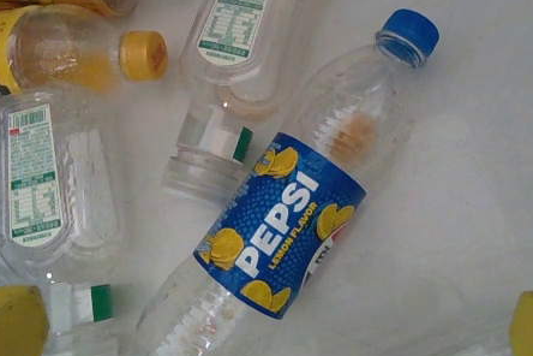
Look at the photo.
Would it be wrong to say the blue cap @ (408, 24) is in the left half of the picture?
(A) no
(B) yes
(B) yes
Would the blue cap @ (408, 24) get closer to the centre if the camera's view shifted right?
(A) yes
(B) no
(A) yes
